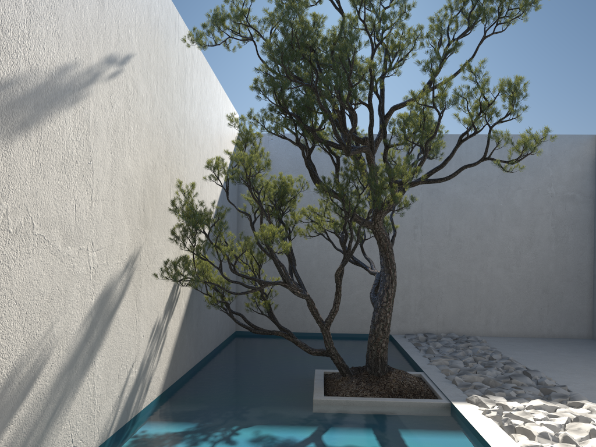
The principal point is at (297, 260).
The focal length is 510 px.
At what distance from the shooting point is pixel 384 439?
3.09m

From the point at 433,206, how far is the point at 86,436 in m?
5.55

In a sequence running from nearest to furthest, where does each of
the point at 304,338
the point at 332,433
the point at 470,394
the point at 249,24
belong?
the point at 332,433 → the point at 249,24 → the point at 470,394 → the point at 304,338

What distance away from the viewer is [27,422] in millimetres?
2097

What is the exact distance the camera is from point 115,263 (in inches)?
117

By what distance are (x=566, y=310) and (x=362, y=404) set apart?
4.48 m

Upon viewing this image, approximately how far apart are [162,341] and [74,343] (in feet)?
4.61

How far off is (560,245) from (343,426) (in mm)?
5053

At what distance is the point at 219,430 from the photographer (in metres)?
3.21

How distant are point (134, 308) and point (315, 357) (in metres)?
2.77

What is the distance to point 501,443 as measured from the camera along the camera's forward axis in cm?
291

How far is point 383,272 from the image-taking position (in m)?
4.20

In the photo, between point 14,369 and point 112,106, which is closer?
point 14,369

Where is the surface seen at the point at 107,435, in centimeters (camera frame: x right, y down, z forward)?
(-107, 98, 289)

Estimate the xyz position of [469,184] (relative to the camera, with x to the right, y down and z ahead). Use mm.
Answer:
(2344, -1036, 7016)

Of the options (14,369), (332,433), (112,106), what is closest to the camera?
(14,369)

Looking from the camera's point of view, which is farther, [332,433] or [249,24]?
[249,24]

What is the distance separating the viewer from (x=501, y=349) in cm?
601

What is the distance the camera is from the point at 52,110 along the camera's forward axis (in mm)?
2247

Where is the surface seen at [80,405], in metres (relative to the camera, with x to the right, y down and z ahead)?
(-1.08, 0.72, 2.55)

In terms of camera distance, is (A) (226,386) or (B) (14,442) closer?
(B) (14,442)

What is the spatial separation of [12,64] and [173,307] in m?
2.44

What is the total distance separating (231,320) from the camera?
6.81 meters
